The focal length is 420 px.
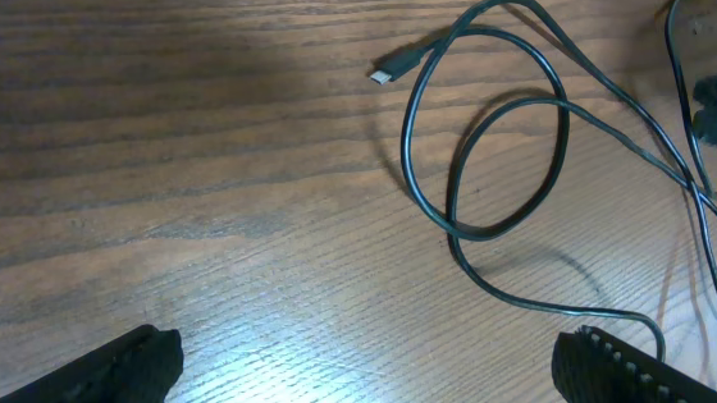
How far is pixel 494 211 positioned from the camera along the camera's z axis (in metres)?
0.238

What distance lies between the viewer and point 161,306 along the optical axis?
0.541 ft

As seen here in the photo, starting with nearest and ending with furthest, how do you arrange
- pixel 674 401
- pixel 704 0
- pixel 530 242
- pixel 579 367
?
pixel 674 401 → pixel 579 367 → pixel 530 242 → pixel 704 0

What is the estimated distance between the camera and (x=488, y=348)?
23.3cm

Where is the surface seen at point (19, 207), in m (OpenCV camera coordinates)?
(-0.118, 0.002, 0.147)

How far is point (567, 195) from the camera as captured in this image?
10.41 inches

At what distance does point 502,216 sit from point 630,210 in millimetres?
123

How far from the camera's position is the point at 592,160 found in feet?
0.903

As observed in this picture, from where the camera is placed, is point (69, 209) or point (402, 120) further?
point (402, 120)

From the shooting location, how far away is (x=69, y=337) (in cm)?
15.2

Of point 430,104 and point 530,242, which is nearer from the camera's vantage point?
point 430,104

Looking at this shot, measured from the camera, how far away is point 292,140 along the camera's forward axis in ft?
0.622

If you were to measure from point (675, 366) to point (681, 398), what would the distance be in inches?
12.91

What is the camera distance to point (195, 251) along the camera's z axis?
171 millimetres

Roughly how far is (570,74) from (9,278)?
1.012ft

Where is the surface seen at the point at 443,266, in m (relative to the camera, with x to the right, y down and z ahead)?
(0.046, 0.035, 0.221)

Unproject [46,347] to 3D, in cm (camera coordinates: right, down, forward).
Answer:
(-11.1, 5.2, 14.9)

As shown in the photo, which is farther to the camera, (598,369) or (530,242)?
(530,242)

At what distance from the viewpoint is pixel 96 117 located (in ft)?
0.519

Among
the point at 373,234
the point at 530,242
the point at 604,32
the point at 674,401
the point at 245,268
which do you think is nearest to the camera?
the point at 674,401

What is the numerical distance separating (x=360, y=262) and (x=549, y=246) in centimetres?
13.1

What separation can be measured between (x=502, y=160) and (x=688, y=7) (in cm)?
25.1

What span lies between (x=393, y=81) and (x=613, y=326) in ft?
0.746
